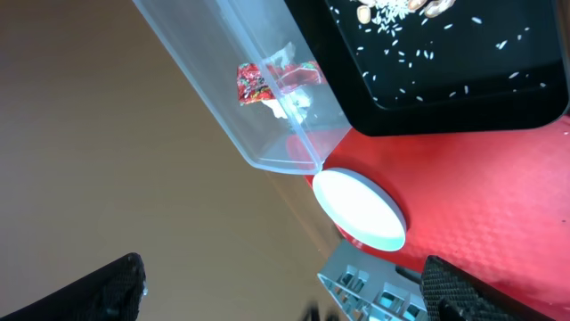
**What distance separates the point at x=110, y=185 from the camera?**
56.7 cm.

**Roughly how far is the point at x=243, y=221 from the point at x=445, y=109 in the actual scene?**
55.2 cm.

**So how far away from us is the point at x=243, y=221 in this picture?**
71.9 cm.

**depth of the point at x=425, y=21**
24.1 cm.

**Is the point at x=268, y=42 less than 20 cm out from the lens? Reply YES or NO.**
NO.

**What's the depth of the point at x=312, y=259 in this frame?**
83.6 cm.

